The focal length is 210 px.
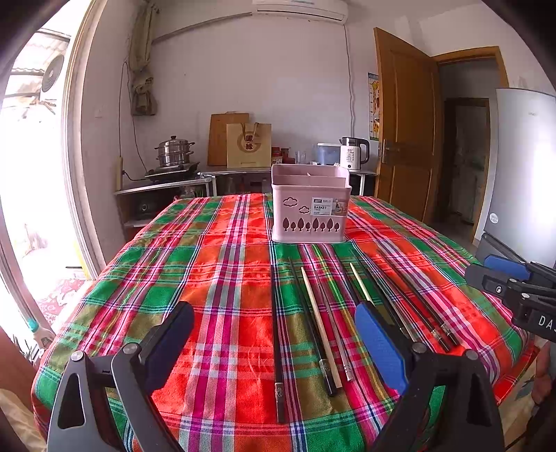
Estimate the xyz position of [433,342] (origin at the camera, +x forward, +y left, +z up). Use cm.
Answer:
(17.5, -18.1, -11.4)

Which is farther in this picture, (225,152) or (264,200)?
(225,152)

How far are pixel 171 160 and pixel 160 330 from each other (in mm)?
1494

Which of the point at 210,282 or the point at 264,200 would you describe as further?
the point at 264,200

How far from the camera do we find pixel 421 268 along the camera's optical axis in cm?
31.0

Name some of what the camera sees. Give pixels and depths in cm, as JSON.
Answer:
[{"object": "pink basket", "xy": [309, 212], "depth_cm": 38.3}]

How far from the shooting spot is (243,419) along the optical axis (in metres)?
0.123

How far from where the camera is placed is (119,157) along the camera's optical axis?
108.8 cm

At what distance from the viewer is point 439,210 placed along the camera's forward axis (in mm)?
2548

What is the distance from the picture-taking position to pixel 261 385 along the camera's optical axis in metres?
0.155

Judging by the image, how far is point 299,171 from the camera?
435 millimetres

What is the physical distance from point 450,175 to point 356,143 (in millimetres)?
2434

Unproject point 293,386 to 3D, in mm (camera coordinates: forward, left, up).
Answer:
(156, -15, -124)

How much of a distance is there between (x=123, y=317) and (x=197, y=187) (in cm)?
123.8

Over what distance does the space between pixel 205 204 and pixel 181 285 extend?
40.5 cm

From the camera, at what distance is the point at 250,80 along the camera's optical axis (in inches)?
53.22

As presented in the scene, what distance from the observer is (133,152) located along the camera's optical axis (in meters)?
1.298

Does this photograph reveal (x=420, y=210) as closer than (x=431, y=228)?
No
